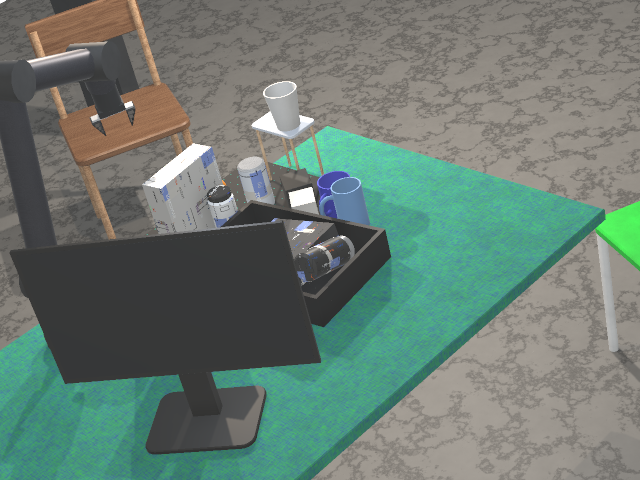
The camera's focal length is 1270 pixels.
Query: distance camera the monitor near (x=176, y=321)
[feet] A rough figure will do. Spell it out.
Result: eight feet
Query: Range to the cup near (x=283, y=105) in feet? A rough figure will do. Spell it out.
Result: ten feet
Query: Range to the can near (x=255, y=180) in feet? A rough figure will do. Spell it out.
Result: ten feet
Query: Say how far the cup near (x=283, y=105) is from the box near (x=184, y=191). [feet] A rough figure will do. Spell it out.
Result: one foot
